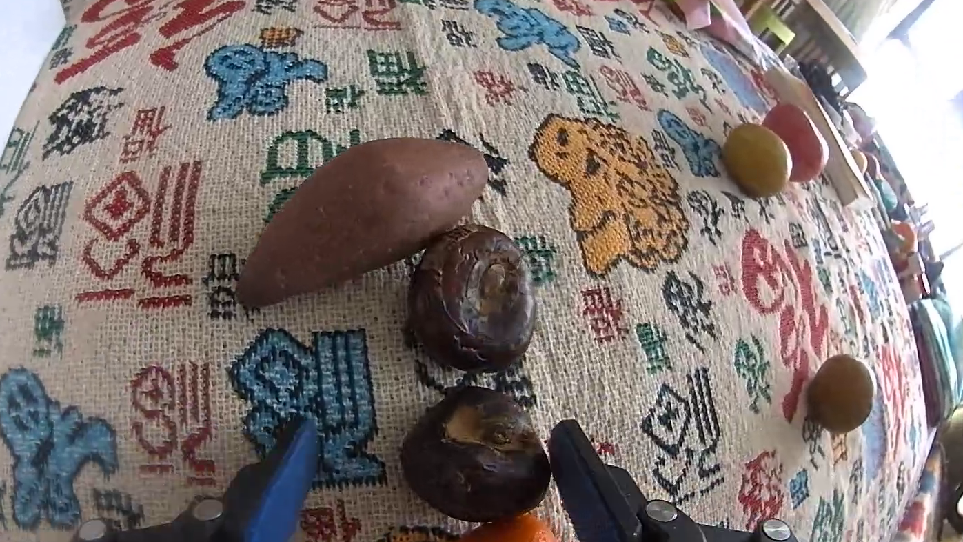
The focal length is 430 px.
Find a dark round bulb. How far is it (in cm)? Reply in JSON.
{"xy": [472, 456], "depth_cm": 10.4}
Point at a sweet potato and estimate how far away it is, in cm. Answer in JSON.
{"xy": [362, 218], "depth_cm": 11.7}
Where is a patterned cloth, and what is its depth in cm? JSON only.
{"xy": [176, 87], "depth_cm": 15.2}
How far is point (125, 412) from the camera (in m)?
0.109
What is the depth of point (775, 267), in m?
0.211
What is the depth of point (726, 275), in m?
0.193
